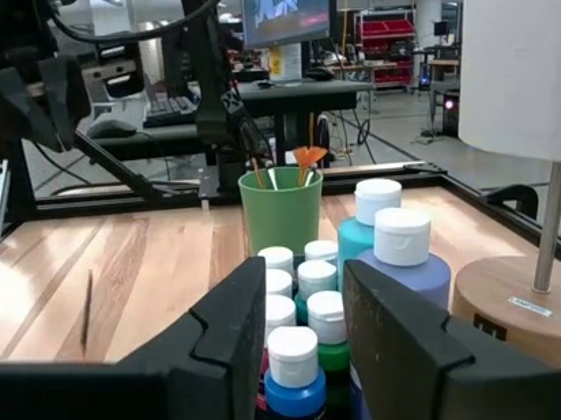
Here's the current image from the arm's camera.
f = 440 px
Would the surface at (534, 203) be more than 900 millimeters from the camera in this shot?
No.

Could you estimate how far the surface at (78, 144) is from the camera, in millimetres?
715 millimeters.

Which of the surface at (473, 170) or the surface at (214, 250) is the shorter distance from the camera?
The surface at (214, 250).

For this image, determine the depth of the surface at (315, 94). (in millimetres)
1292 millimeters.

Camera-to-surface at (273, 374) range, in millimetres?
231 millimeters.

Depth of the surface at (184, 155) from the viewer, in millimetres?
1090 millimeters.

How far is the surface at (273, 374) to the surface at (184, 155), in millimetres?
918 millimeters.

